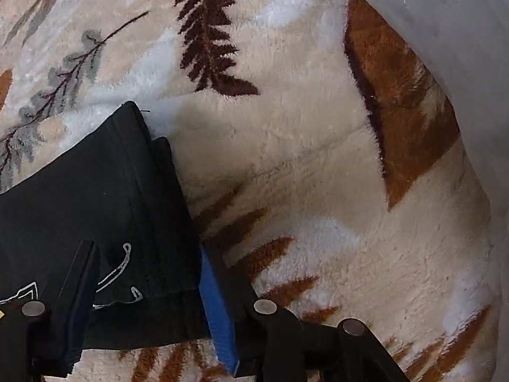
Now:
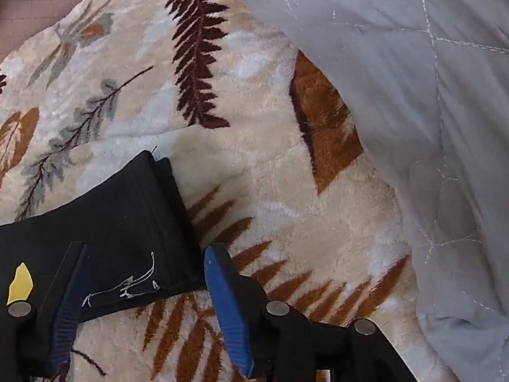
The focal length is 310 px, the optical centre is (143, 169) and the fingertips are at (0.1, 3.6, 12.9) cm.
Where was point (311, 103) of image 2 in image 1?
[377, 68]
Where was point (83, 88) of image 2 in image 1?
[61, 43]
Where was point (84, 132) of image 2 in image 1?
[59, 98]
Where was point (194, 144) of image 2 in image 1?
[205, 118]
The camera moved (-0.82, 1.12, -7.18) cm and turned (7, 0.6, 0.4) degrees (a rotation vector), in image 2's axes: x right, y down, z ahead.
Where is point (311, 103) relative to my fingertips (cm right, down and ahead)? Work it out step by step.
Same point in image 1: (377, 68)
Lens distortion: too large to triangulate
Depth by eye: about 18.2 cm
Right of the camera: about 11.2 cm
Down from the camera: about -4.4 cm
Offset = (right, down, depth) - fingertips = (11.2, -4.4, 18.2) - (0.1, 3.6, 12.9) = (11.1, -8.0, 5.3) cm
Would the fingertips close on that exact spot? no
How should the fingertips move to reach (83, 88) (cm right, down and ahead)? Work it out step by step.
Same point in image 1: (61, 43)
Lens distortion: too large to triangulate
Depth by eye: about 33.1 cm
Right of the camera: about -6.7 cm
Down from the camera: about -9.0 cm
Offset = (right, down, depth) - fingertips = (-6.7, -9.0, 33.1) - (0.1, 3.6, 12.9) = (-6.8, -12.6, 20.2) cm
Would the fingertips close on that exact spot? no
